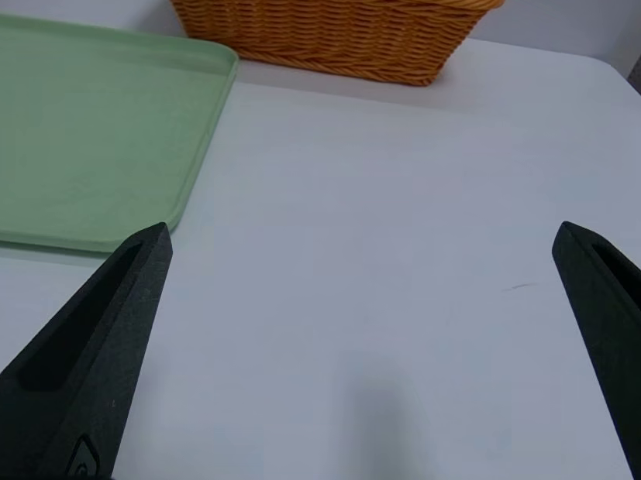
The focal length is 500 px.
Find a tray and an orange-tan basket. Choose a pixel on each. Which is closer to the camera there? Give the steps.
Tray: pixel (15, 128), depth: about 32.3 cm
Orange-tan basket: pixel (377, 29), depth: about 40.8 cm
Depths: 32.3 < 40.8
Closer: tray
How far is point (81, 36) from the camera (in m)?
0.433
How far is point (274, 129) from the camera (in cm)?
36.7
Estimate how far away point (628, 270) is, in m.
0.098
